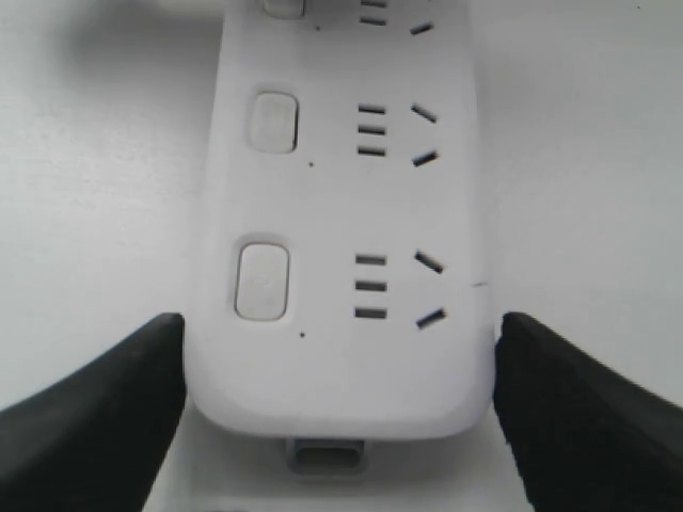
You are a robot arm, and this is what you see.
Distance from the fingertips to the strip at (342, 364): 1.0 cm.
